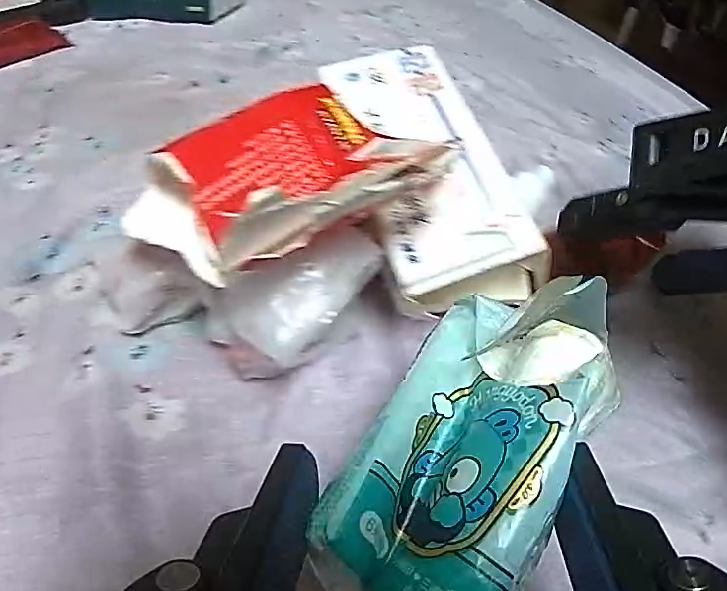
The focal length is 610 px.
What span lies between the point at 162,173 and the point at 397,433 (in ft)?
0.374

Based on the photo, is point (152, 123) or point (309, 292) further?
point (152, 123)

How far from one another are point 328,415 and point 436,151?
0.097 meters

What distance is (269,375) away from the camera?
201mm

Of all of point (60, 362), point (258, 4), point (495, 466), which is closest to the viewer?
point (495, 466)

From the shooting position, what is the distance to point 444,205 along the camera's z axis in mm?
207

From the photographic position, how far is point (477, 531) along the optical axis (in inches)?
3.80

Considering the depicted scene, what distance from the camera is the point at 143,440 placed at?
180mm

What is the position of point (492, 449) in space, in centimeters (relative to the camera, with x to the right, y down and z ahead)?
(2.3, 2.7, 10.4)

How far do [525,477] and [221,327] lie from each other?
0.130 m

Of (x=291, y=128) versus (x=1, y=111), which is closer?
(x=291, y=128)

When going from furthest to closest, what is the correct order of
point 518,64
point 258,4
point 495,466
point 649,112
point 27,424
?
point 258,4 > point 518,64 > point 649,112 > point 27,424 > point 495,466

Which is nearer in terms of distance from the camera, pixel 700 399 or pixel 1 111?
pixel 700 399

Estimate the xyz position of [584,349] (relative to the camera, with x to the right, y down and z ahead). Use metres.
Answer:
(0.046, 0.011, 0.121)

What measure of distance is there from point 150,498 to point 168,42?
1.414 ft

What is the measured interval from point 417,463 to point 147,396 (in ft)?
0.388

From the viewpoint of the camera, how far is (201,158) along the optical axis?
181 millimetres

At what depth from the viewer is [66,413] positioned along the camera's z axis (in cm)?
18.5

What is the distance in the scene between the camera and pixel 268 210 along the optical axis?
0.154 m

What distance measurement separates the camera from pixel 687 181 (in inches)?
5.88

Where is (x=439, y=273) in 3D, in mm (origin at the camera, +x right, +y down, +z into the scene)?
(24, -7, 197)

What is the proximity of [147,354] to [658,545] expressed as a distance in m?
0.179

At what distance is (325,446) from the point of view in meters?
0.184
